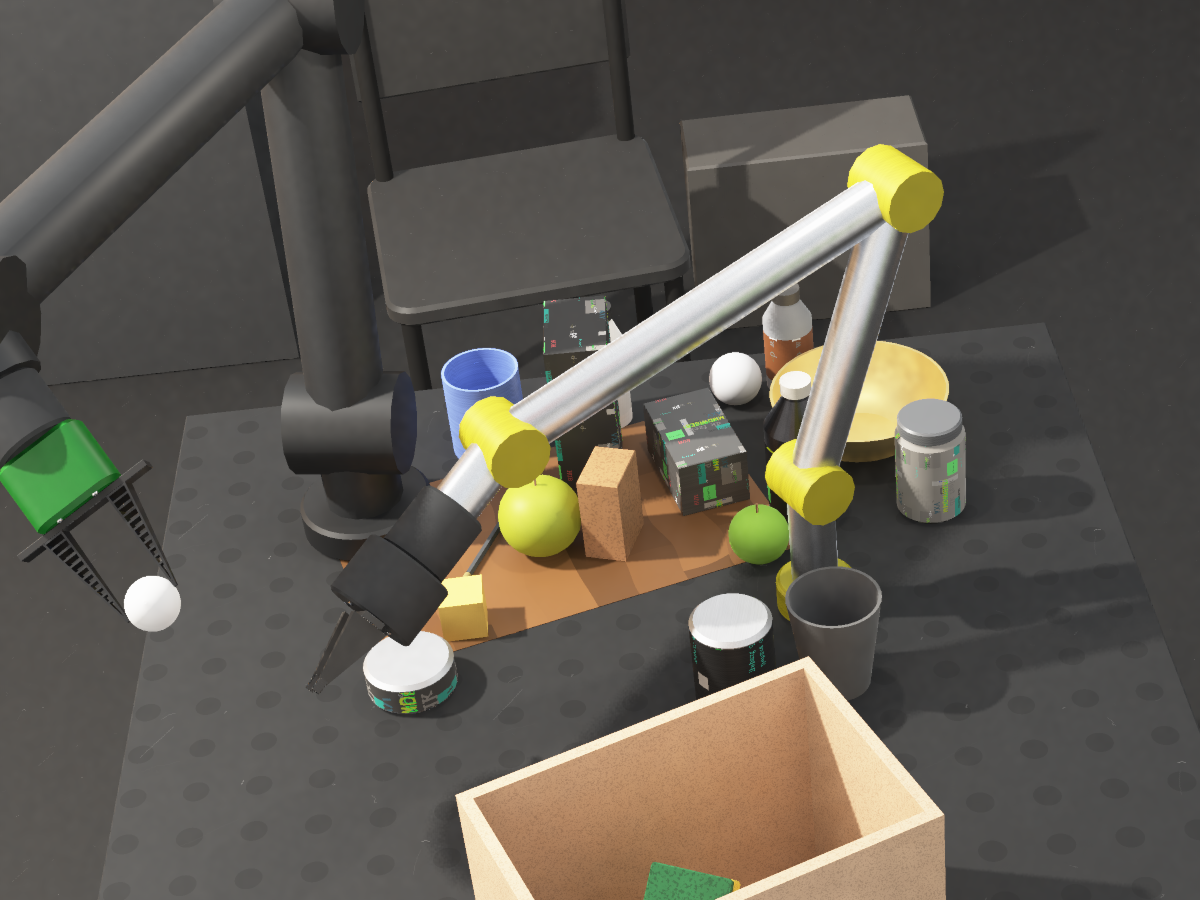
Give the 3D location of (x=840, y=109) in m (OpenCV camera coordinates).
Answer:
(0.405, -0.574, 3.828)

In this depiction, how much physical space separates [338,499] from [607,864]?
63.0 centimetres

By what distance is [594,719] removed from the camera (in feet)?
6.79

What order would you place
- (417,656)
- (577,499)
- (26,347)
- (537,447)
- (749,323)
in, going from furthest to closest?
1. (749,323)
2. (577,499)
3. (417,656)
4. (537,447)
5. (26,347)

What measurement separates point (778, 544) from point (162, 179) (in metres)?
0.69

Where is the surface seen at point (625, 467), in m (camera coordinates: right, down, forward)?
(0.025, 0.017, 2.220)

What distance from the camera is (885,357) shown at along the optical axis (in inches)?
94.97

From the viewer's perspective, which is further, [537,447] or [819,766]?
[537,447]

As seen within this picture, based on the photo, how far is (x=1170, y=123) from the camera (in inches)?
170.48

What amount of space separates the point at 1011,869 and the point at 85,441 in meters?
0.82

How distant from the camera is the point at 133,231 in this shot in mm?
3805

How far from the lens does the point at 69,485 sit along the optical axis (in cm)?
173.8

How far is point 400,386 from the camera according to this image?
2247 mm

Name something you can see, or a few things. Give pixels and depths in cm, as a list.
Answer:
- jar [930, 461]: 219.8 cm
- ball [152, 603]: 172.3 cm

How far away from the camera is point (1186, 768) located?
1.94 meters

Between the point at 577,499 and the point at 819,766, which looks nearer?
the point at 819,766

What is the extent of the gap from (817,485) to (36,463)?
69.7 centimetres

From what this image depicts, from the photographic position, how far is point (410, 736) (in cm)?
207.6
